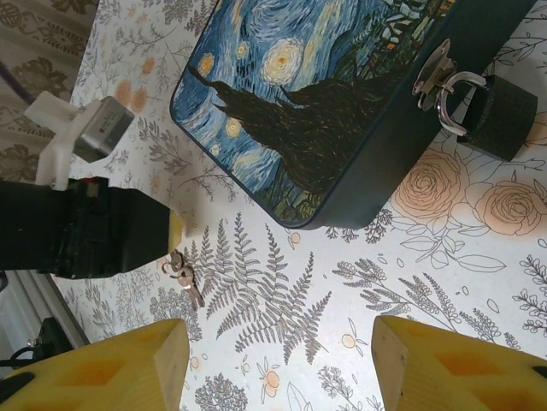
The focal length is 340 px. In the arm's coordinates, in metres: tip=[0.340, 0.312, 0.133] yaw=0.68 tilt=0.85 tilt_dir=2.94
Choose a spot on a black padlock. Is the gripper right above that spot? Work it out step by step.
Black padlock: at (504, 116)
Spot straight below the gripper: (402, 297)
Gap right in the picture: about 0.060 m
Gap up in the picture: about 0.082 m
Picture right, in the arm's axes = (cos(yaw), sin(yaw)) = (cos(0.68), sin(0.68)) = (0.778, 0.629)
Picture up, in the arm's axes = (-sin(yaw), cos(yaw)) = (-0.629, 0.778)
Move = gap right * picture right + gap up * picture up = 0.060 * (0.778, 0.629) + 0.082 * (-0.629, 0.778) = (-0.005, 0.102) m
Goal = tip + move = (0.340, 0.312) + (-0.005, 0.102) = (0.335, 0.414) m
Distance to move = sqrt((-0.005)^2 + 0.102^2) = 0.102 m
Lined up (within 0.02 m)? 0.102 >= 0.02, so no
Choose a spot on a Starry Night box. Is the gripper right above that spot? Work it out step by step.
Starry Night box: at (316, 94)
Spot straight below the gripper: (402, 297)
Gap right in the picture: about -0.006 m
Gap up in the picture: about 0.091 m
Picture right, in the arm's axes = (cos(yaw), sin(yaw)) = (cos(0.68), sin(0.68)) = (0.778, 0.629)
Picture up, in the arm's axes = (-sin(yaw), cos(yaw)) = (-0.629, 0.778)
Move = gap right * picture right + gap up * picture up = -0.006 * (0.778, 0.629) + 0.091 * (-0.629, 0.778) = (-0.062, 0.067) m
Goal = tip + move = (0.340, 0.312) + (-0.062, 0.067) = (0.278, 0.379) m
Distance to move = sqrt((-0.062)^2 + 0.067^2) = 0.091 m
Lined up (within 0.02 m)? 0.091 >= 0.02, so no
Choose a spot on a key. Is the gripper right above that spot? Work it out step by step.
Key: at (185, 279)
Spot straight below the gripper: (402, 297)
Gap right in the picture: about -0.186 m
Gap up in the picture: about 0.009 m
Picture right, in the arm's axes = (cos(yaw), sin(yaw)) = (cos(0.68), sin(0.68)) = (0.778, 0.629)
Picture up, in the arm's axes = (-sin(yaw), cos(yaw)) = (-0.629, 0.778)
Move = gap right * picture right + gap up * picture up = -0.186 * (0.778, 0.629) + 0.009 * (-0.629, 0.778) = (-0.150, -0.110) m
Goal = tip + move = (0.340, 0.312) + (-0.150, -0.110) = (0.190, 0.202) m
Distance to move = sqrt((-0.150)^2 + (-0.110)^2) = 0.186 m
Lined up (within 0.02 m)? 0.186 >= 0.02, so no
